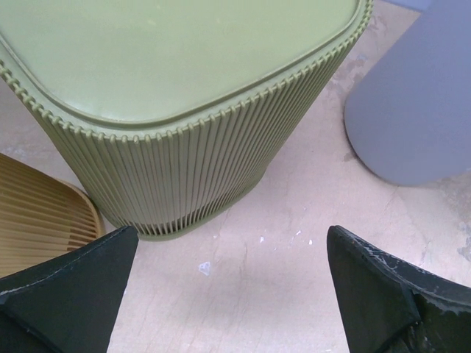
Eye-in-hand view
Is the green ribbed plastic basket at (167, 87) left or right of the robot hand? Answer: left
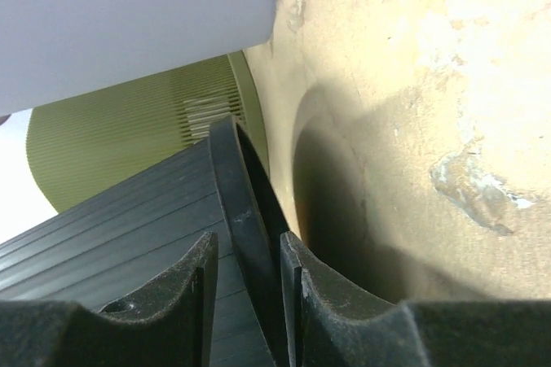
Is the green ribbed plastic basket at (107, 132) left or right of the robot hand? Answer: left
